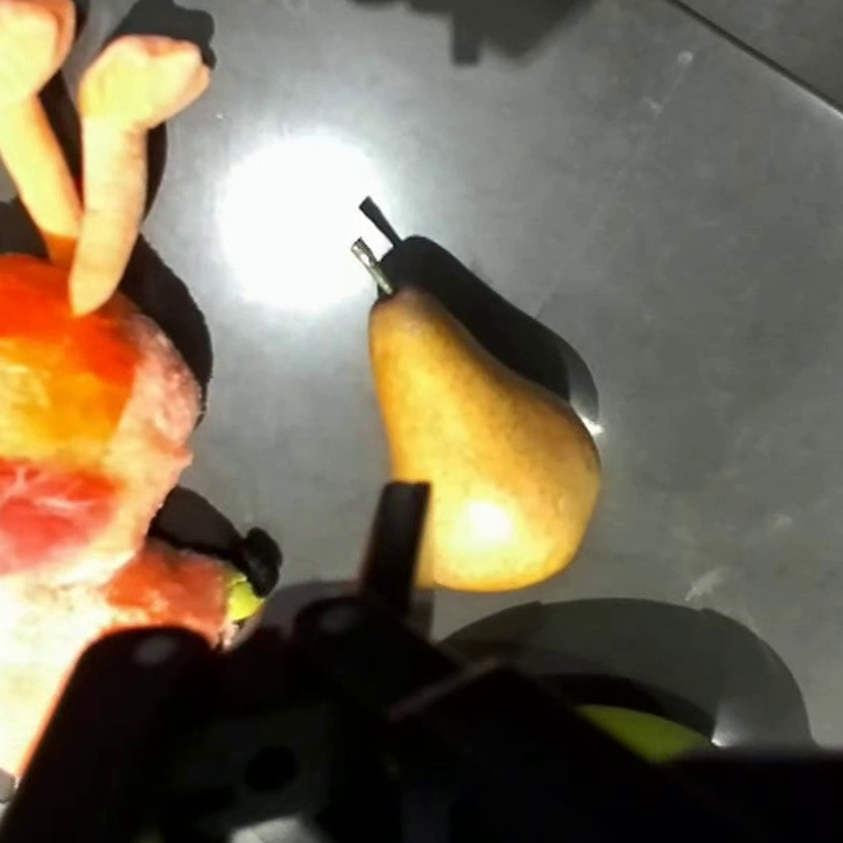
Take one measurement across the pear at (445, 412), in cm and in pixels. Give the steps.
Actual size ≈ 5.1 cm
Endpoints: (383, 425), (547, 392)
Size in pixels = sqrt((547 - 383)^2 + (425 - 392)^2) = 167 px
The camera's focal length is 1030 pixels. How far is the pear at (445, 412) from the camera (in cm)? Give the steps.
Distance from the camera = focal length * actual size / size in pixels = 1030 * 5.1 / 167 = 31.5 cm
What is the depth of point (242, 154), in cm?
31.0
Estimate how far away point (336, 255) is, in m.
0.33
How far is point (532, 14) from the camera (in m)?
0.30
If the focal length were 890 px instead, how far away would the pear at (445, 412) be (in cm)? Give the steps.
Distance from the camera = focal length * actual size / size in pixels = 890 * 5.1 / 167 = 27.2 cm
